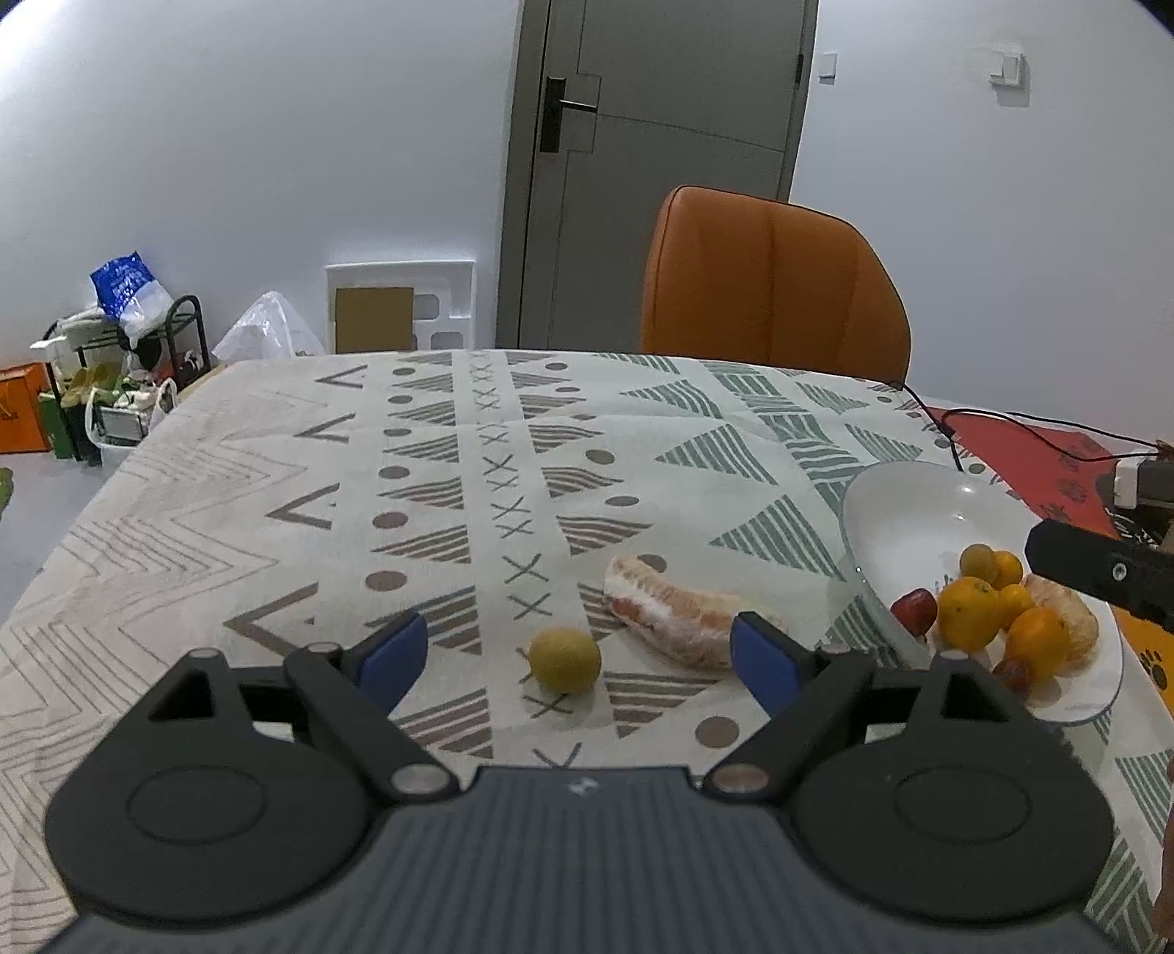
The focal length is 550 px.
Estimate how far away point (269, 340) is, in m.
1.309
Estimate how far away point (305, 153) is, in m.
1.217
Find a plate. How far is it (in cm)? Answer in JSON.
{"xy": [918, 500], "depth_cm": 30.4}
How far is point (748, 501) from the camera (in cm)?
31.7
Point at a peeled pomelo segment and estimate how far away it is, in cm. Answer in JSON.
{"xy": [676, 621], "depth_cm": 22.0}
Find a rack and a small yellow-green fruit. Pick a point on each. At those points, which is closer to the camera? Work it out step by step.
Rack: at (125, 368), depth ≈ 128.0 cm
Small yellow-green fruit: at (566, 659), depth ≈ 19.8 cm
Comparison: 19.8 < 128.0
Closer to the camera: small yellow-green fruit
